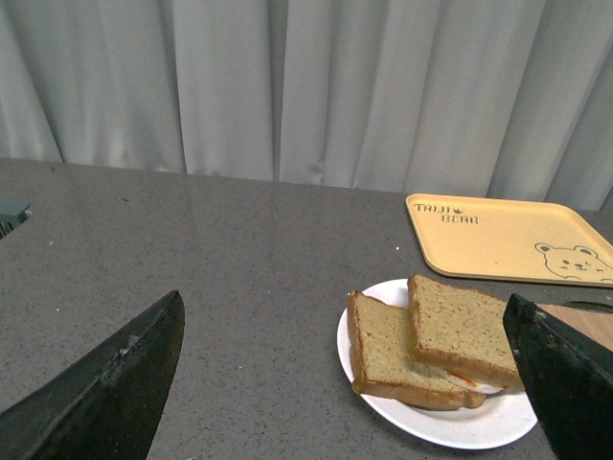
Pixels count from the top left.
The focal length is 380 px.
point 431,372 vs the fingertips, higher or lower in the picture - lower
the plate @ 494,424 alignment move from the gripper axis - right 0.15 m and down 0.24 m
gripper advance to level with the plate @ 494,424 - 0.12 m
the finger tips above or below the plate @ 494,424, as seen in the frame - above
